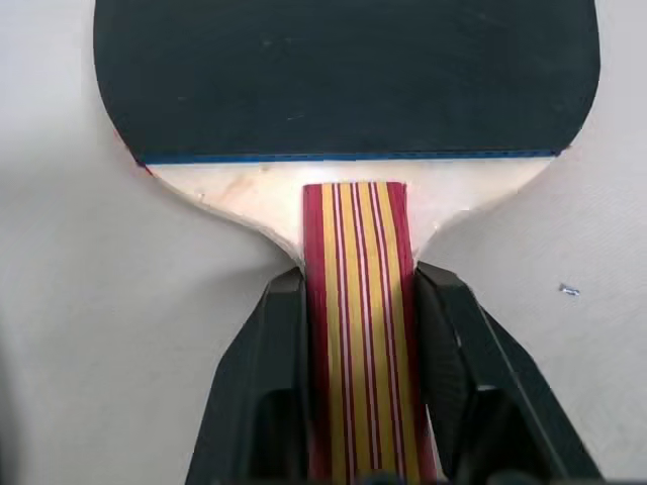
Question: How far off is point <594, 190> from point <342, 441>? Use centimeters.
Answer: roughly 10.9 cm

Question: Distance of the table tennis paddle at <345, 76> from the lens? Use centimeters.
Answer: Roughly 10.7 cm.

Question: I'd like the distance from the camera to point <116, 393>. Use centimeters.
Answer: 9.9 cm from the camera.

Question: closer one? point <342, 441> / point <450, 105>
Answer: Point <342, 441> is closest.

